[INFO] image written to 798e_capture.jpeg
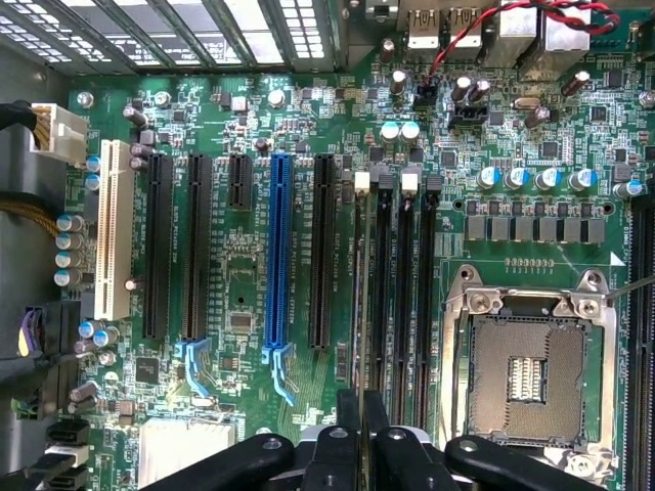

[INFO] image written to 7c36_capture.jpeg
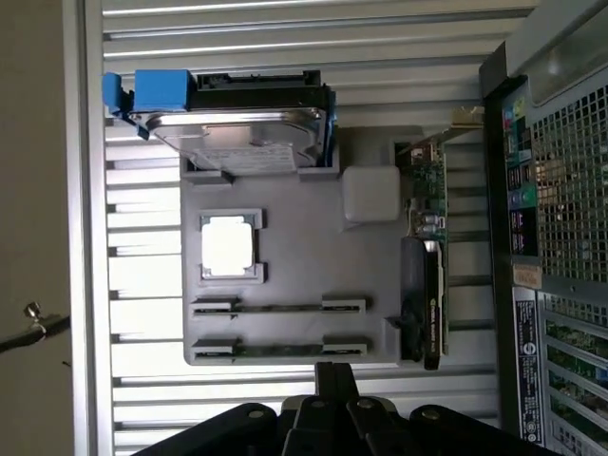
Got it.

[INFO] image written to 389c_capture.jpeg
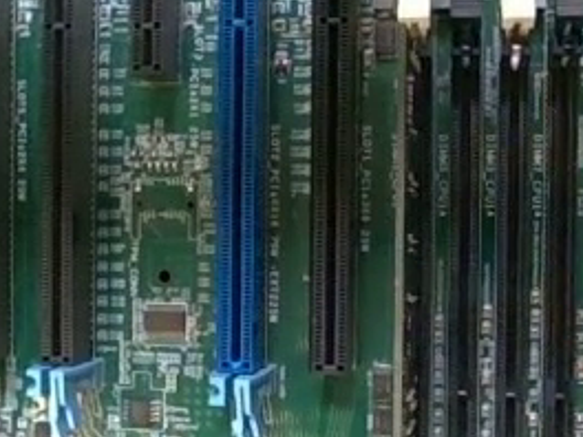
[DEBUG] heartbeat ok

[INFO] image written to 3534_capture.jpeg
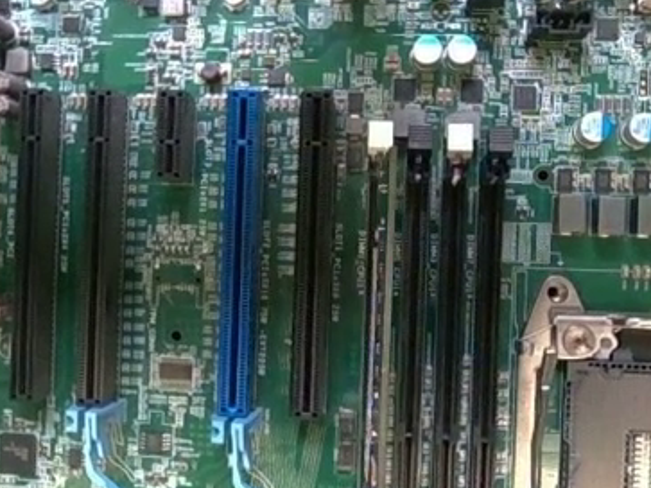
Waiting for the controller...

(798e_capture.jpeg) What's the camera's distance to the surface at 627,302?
18.1 centimetres

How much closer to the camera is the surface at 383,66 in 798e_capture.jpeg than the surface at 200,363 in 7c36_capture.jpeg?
11.6 centimetres

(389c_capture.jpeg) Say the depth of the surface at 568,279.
18.2 centimetres

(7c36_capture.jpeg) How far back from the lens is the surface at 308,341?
32.7 centimetres

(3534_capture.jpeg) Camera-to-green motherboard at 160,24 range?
20.8 centimetres

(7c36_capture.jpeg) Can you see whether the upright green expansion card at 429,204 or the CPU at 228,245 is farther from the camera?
The CPU

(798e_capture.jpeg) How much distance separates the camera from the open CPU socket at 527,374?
18.4 centimetres

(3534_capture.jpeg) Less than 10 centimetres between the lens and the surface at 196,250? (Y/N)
N

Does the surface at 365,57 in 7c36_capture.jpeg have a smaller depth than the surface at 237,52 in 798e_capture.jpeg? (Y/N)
N

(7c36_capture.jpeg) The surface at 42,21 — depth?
127.8 centimetres

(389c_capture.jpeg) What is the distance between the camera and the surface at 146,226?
20.3 centimetres

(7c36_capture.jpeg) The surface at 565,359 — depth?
27.9 centimetres

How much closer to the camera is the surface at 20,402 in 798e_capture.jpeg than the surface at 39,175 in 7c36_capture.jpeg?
106.9 centimetres

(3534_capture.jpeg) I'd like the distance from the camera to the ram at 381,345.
19.8 centimetres

